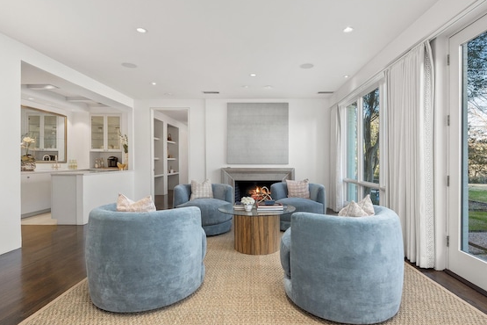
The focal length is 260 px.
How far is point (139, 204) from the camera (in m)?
2.20
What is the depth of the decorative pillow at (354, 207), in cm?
200.6
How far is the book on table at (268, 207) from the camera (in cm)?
341.4
